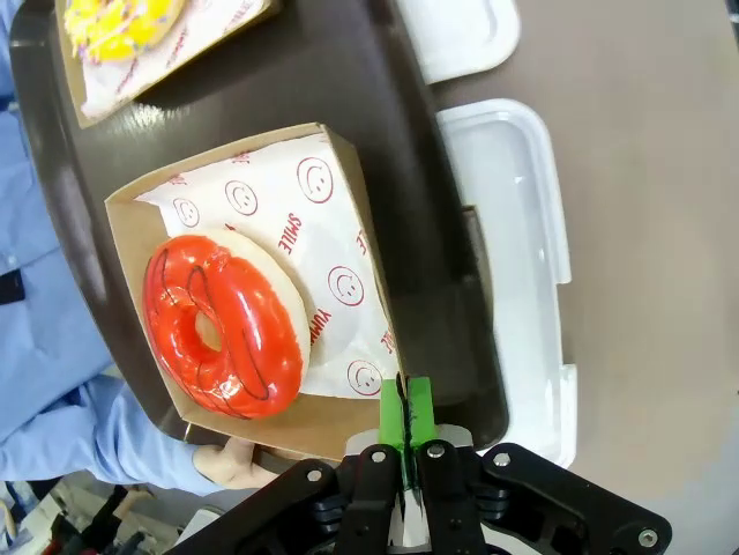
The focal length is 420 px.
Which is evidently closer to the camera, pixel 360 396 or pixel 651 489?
pixel 360 396

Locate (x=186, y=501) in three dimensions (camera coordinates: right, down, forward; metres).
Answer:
(-1.393, 1.673, 2.712)

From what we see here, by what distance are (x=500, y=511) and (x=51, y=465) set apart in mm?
534

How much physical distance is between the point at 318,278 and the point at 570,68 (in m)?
0.32

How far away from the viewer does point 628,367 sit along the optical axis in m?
0.41

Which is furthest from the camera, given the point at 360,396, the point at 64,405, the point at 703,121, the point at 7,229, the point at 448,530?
the point at 64,405

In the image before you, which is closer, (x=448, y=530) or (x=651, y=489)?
(x=448, y=530)

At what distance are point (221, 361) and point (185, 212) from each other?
73 mm

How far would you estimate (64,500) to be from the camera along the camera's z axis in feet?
11.39

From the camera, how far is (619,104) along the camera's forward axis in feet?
1.03

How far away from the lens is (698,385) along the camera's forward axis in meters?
0.39

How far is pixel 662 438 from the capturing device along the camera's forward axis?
0.43m

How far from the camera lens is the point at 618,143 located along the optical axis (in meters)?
0.33

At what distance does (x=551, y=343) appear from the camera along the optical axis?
41.6 centimetres

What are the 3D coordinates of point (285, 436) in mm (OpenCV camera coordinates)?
(-40, 75, 194)

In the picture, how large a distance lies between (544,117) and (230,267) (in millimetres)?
321

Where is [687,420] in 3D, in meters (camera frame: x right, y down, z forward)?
(0.420, 0.180, 0.414)

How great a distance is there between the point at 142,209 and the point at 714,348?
566 millimetres

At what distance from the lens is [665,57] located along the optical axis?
0.913 ft

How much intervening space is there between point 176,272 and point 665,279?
17.38 inches

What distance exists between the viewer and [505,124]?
1.111 feet

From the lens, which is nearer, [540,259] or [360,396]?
[360,396]

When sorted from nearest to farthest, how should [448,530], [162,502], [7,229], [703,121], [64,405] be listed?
[448,530]
[703,121]
[7,229]
[64,405]
[162,502]
